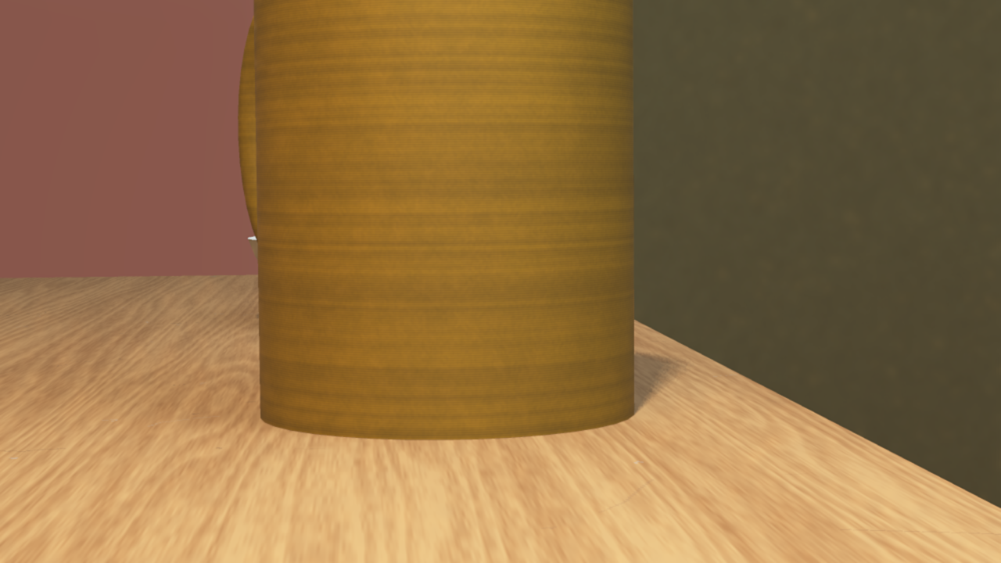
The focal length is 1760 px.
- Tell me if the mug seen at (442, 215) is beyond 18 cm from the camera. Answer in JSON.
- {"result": true}
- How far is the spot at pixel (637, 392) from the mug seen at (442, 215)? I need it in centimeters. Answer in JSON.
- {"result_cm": 8.9}
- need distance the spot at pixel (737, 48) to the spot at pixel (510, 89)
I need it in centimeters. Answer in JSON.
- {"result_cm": 406.4}
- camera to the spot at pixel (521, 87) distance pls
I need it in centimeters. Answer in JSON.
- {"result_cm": 31.9}
